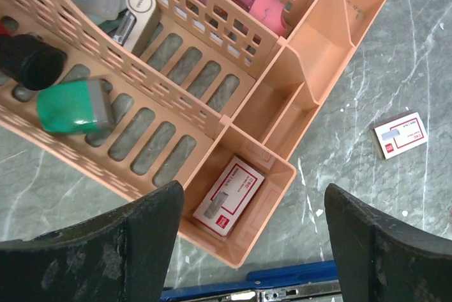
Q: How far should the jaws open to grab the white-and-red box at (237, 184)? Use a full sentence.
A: Measured across, the white-and-red box at (237, 184) comes to 0.036 metres.
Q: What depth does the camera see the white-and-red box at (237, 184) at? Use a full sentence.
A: The image puts the white-and-red box at (237, 184) at a depth of 0.267 metres.
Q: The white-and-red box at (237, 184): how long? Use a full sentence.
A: Measured end to end, the white-and-red box at (237, 184) is approximately 0.070 metres.
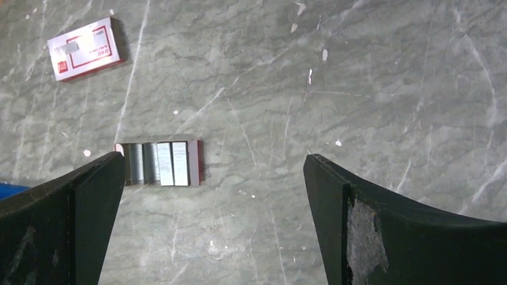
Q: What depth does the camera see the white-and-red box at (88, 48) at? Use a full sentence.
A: The image puts the white-and-red box at (88, 48) at a depth of 0.277 metres.
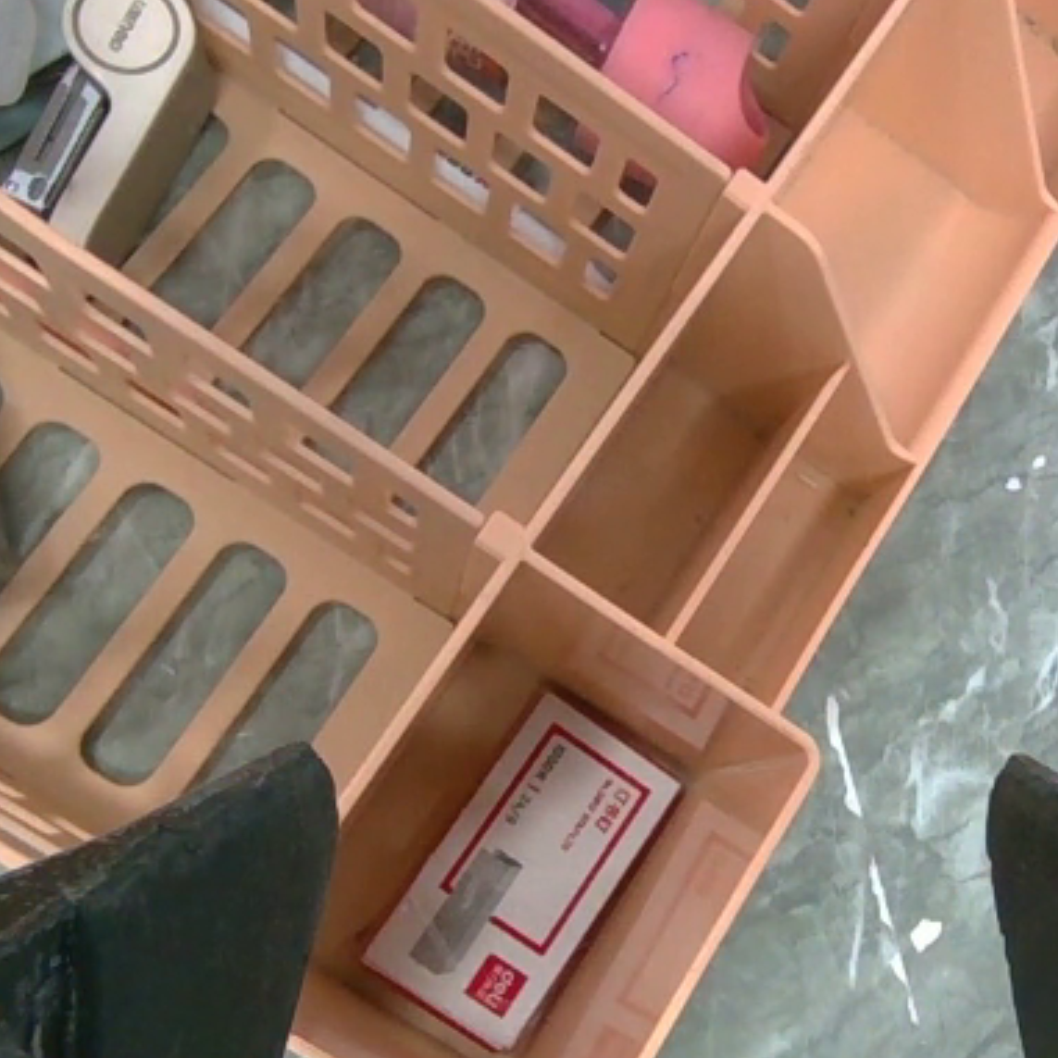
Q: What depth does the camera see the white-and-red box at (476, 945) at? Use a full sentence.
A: The image puts the white-and-red box at (476, 945) at a depth of 0.253 metres.
